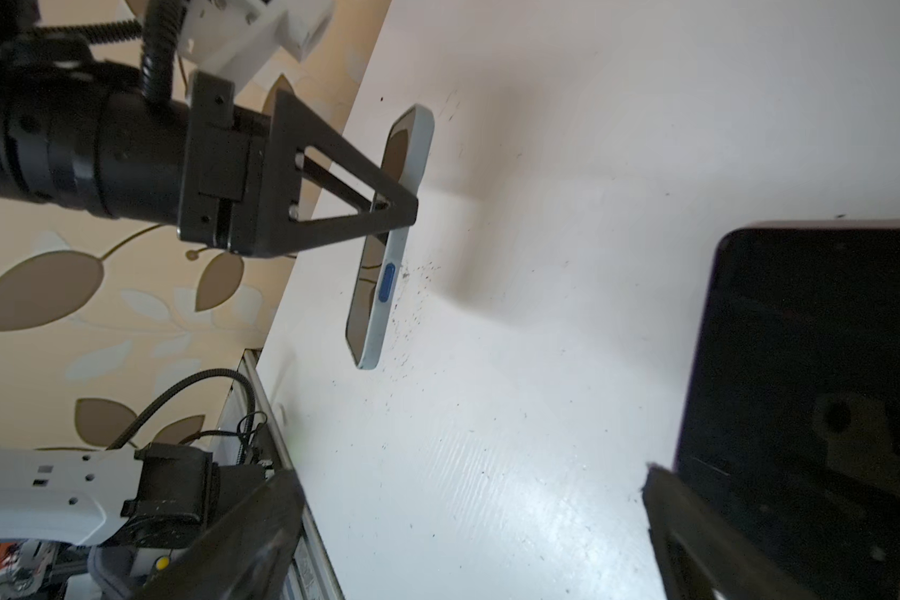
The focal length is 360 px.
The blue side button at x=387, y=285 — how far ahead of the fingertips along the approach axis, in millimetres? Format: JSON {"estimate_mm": 136}
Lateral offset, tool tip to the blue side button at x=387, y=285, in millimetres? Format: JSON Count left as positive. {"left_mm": 50}
